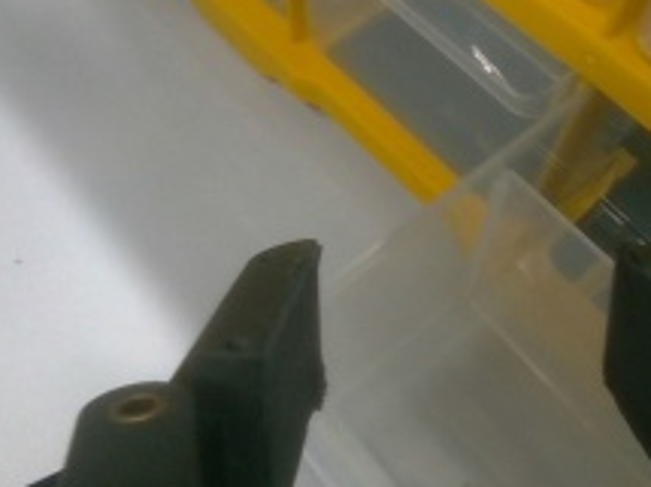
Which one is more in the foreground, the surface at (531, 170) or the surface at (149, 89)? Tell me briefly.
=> The surface at (531, 170) is closest.
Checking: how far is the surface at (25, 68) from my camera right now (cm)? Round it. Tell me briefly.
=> Maybe 29cm.
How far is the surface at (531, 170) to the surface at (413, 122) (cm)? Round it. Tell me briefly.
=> The distance is about 8cm.
